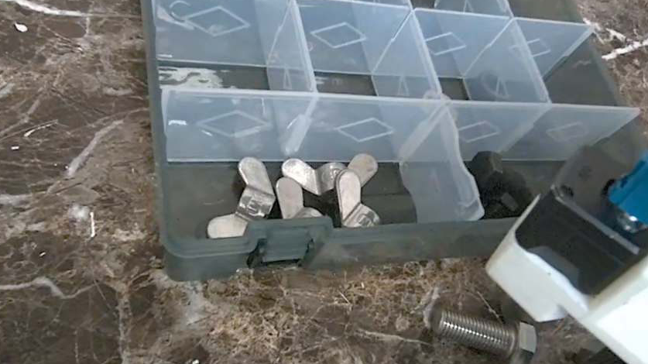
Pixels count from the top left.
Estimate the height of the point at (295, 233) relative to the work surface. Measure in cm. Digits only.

4.9

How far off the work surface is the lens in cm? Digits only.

24.3

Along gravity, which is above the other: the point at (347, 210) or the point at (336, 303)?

point at (347, 210)

